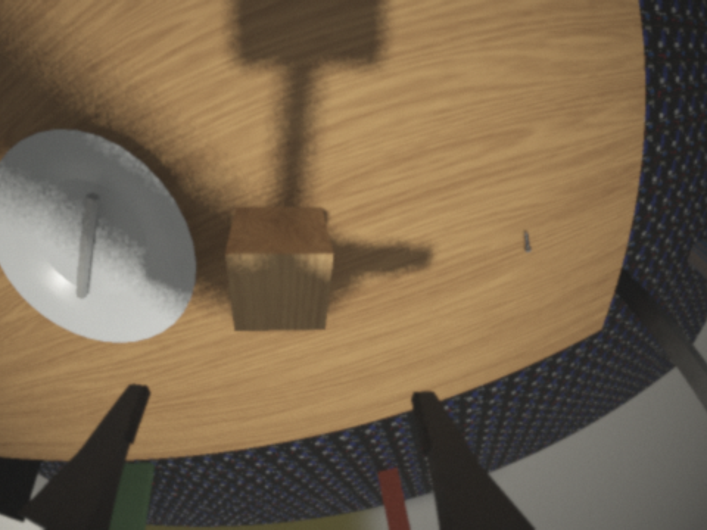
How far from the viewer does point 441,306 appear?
253mm

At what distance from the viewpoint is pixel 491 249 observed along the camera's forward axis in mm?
230

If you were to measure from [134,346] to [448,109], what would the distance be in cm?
27.0

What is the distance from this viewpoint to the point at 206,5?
11.7cm

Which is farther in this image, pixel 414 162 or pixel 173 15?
pixel 414 162

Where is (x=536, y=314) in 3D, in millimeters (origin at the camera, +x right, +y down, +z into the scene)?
(168, 44, 285)

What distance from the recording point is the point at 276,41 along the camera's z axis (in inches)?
5.31

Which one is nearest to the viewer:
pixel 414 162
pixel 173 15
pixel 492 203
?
pixel 173 15

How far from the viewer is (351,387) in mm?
294

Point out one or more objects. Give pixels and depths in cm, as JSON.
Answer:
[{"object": "cube", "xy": [279, 268], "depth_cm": 15.1}, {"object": "plate", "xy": [124, 237], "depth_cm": 17.0}]

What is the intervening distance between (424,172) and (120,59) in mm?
173

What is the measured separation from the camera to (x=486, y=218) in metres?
0.215

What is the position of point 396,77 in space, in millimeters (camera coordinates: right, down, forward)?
(24, -93, 155)

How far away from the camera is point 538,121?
18.0cm

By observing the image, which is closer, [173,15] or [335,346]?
[173,15]

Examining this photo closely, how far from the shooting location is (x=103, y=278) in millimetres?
182

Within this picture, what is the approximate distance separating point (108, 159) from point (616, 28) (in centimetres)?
31.7

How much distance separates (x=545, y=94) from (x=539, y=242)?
0.354 ft
